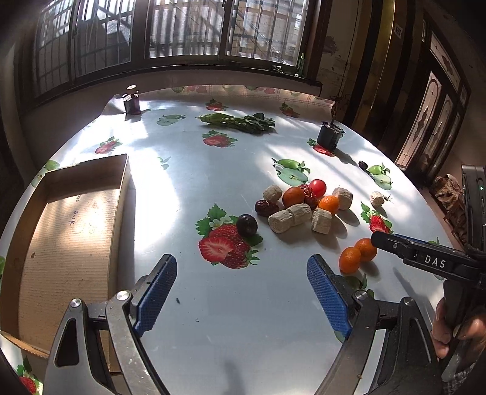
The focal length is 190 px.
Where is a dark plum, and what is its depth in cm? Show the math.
Position in the image: (247, 224)
Opposite edges: (243, 214), (250, 237)
Apparent span = √((250 - 243)² + (237 - 214)²) = 24 px
Real span ≈ 2.9 cm
Distance = focal length · real span / apparent span = 190 · 2.9 / 24 = 23.0 cm
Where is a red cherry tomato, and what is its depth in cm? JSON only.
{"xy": [317, 187], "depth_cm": 28.1}
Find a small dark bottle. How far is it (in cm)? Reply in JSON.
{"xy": [131, 101], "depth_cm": 47.5}
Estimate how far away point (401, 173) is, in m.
0.35
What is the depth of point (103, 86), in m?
0.85
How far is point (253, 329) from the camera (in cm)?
14.8
